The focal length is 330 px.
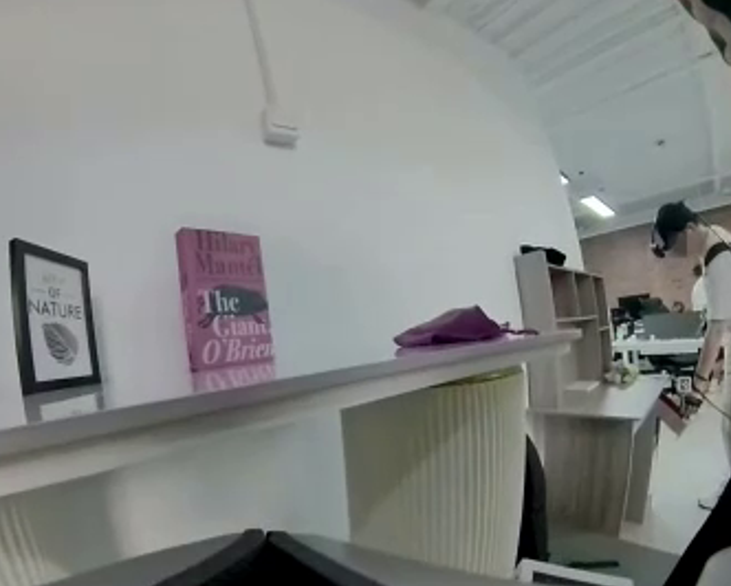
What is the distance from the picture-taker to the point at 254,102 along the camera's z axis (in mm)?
792

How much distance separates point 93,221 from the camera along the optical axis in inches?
19.72

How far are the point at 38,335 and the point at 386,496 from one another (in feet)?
1.643

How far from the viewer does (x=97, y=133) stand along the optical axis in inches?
21.30

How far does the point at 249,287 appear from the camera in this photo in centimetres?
56.8

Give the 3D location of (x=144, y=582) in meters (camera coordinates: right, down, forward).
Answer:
(-0.048, 0.067, 0.046)

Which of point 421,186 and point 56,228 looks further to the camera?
point 421,186

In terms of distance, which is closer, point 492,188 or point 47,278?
point 47,278

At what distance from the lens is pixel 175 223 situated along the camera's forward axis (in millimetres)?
600

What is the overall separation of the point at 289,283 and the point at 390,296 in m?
0.289

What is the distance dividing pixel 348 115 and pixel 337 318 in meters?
0.609

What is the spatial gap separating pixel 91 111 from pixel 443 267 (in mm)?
997

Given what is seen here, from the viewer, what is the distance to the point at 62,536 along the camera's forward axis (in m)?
0.322

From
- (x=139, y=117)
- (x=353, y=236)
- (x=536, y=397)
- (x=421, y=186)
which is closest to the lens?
(x=139, y=117)

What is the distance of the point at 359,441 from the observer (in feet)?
1.411

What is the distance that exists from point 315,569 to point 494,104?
200.8 centimetres

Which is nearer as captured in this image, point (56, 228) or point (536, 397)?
point (56, 228)

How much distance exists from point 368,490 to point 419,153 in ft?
3.374

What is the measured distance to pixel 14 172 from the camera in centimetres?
41.9

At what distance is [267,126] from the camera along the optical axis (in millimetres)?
774

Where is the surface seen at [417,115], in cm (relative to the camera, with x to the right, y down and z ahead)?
(19.9, -61.6, 118.8)

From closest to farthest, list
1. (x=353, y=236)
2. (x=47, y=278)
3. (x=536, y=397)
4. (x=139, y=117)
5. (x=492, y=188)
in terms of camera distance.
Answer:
(x=47, y=278), (x=139, y=117), (x=353, y=236), (x=536, y=397), (x=492, y=188)

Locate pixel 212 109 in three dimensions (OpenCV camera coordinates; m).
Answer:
(-0.327, -0.454, 0.716)
